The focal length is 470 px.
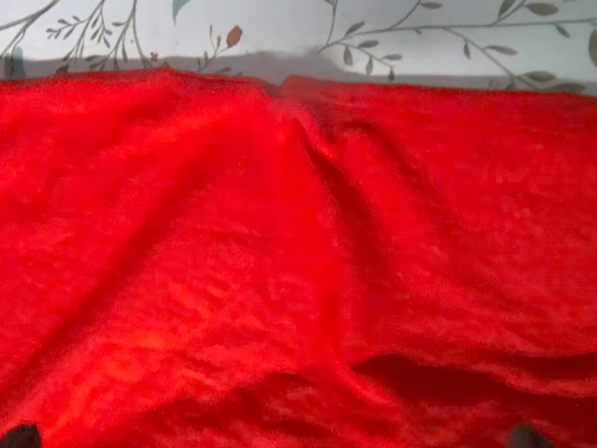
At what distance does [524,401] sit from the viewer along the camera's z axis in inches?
6.78

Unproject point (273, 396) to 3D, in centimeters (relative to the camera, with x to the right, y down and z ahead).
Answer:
(-1.1, 6.5, 19.7)

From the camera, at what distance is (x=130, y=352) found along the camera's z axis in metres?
0.207

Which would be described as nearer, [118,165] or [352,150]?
[352,150]

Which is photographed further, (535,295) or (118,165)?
(118,165)

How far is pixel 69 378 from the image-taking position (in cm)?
21.1

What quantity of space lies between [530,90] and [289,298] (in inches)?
4.66

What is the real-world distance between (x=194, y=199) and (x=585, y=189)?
149 mm

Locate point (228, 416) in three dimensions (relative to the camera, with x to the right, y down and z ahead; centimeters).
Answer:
(-3.0, 7.4, 20.0)

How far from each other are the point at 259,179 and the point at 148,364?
0.297ft

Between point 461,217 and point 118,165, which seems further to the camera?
point 118,165

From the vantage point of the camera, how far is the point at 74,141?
20.5 centimetres

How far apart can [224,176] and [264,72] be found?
0.143 ft

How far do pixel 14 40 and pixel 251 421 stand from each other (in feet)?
0.634

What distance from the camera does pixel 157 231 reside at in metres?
0.200

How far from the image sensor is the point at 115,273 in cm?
20.5

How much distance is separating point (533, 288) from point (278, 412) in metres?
0.107

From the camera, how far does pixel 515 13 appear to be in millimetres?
171

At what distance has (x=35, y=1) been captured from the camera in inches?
8.07

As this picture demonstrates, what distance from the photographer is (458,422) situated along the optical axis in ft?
0.563

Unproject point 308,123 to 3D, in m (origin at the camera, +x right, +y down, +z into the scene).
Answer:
(0.003, -0.037, 0.182)
